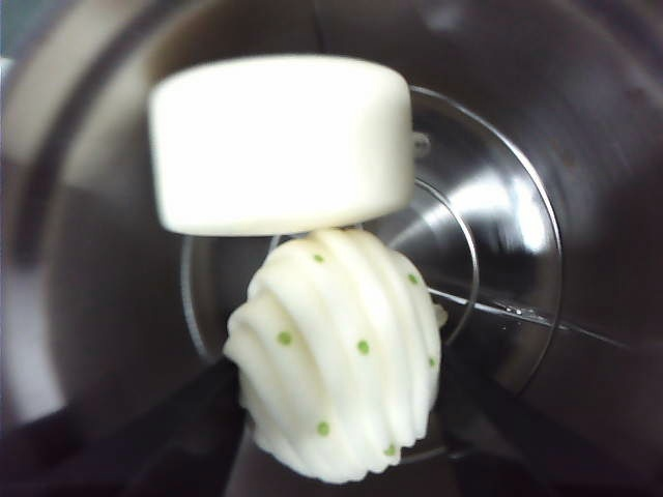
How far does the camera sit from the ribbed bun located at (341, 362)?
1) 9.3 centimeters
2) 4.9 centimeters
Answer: 1) 9.3 centimeters
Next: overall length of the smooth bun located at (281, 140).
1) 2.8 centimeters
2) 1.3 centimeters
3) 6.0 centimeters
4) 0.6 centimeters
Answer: 3) 6.0 centimeters
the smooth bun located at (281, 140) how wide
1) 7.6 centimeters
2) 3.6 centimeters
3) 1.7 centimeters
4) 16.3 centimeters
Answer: 2) 3.6 centimeters
